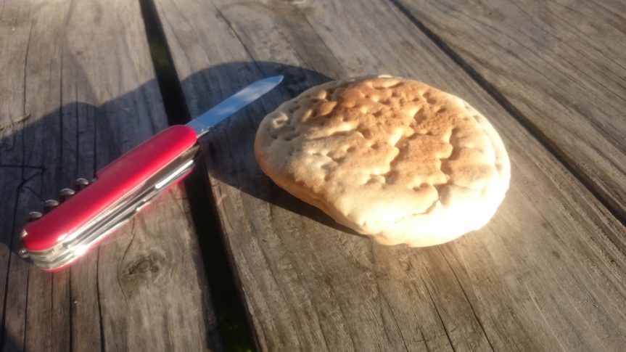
[INFO] the pocket knife physical width: 2.2 centimeters
[INFO] the red knife handle width (real): 2.2 centimeters
[INFO] closest to lens, the steel blade at pixel (233, 104) or the golden brown bread crust: The golden brown bread crust
[INFO] length of the red knife handle: 8.3 centimeters
[INFO] dist the golden brown bread crust at pixel (387, 159) to the pocket knife at pixel (123, 186): 10.7 centimeters
